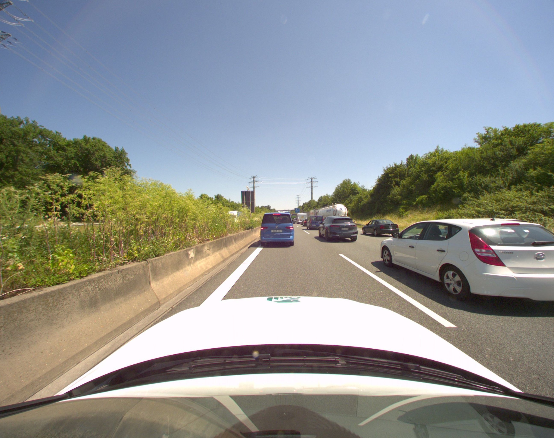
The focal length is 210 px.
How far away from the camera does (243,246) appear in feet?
36.5

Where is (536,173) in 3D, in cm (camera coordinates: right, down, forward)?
(2171, -373, 1761)

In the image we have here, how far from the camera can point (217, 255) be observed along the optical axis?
7.50 m

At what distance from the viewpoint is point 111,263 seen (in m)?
3.29

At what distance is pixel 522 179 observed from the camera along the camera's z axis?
64.6 ft

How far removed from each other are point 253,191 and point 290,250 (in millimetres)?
11418

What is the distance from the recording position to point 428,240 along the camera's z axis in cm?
465

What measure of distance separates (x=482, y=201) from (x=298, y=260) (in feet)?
75.1

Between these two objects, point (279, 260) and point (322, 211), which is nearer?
point (279, 260)

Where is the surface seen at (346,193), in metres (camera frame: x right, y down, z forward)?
(23.28, -8.57, 73.42)

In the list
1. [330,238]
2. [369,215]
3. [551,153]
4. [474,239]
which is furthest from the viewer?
[369,215]

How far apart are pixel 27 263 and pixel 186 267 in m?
2.99

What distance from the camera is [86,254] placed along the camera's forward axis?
9.98 feet

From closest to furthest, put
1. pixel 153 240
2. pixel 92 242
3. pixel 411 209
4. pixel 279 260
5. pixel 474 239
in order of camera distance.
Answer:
pixel 92 242, pixel 474 239, pixel 153 240, pixel 279 260, pixel 411 209

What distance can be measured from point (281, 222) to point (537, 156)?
26400 mm

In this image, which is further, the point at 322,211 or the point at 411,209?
the point at 322,211

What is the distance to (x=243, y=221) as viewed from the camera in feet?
44.6

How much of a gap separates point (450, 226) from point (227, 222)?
803 cm

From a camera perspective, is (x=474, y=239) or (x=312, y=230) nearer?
(x=474, y=239)

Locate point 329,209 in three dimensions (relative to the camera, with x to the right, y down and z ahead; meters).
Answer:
(8.07, -1.37, 34.53)

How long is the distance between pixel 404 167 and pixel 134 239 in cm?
4660

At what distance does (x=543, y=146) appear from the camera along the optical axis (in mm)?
19181

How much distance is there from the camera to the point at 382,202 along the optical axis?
4327cm
